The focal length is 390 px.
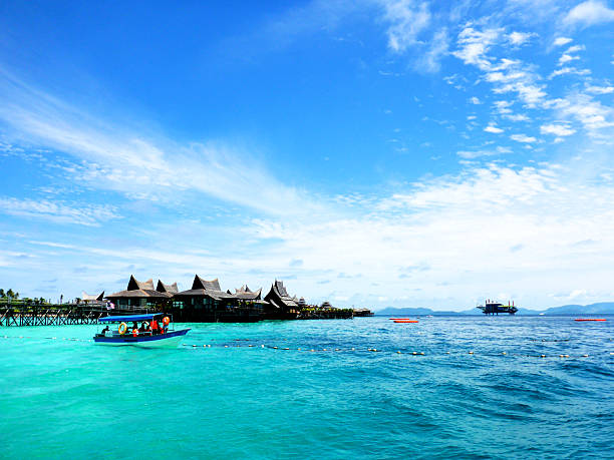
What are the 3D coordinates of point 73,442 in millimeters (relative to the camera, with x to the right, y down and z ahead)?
(-8056, 7345, 13422)

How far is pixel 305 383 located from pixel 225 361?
10029mm

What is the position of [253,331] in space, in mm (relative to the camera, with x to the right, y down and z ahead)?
(-8390, 15839, 60750)

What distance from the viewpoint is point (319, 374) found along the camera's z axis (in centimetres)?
2500

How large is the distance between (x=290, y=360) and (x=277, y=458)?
19.0m

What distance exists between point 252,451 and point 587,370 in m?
25.3

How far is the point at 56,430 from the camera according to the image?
47.8ft

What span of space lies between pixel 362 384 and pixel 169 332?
78.7 ft

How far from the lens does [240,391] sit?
2052 cm

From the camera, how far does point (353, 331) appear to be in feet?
220

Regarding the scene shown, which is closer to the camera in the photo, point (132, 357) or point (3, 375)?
point (3, 375)

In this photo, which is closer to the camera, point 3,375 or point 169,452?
point 169,452

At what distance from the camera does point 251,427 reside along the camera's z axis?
14867mm

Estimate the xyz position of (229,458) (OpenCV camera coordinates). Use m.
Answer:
(-2.43, 7.14, 12.13)

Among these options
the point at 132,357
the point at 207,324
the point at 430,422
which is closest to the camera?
the point at 430,422

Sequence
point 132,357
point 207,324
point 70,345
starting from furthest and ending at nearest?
point 207,324, point 70,345, point 132,357

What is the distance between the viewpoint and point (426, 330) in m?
72.3

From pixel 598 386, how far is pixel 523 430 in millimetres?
11353

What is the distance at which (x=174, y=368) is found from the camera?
27016 mm

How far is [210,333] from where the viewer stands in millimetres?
56156

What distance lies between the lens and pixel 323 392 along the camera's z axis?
2014cm

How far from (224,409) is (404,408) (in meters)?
7.96

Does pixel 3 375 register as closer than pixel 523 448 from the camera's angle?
No
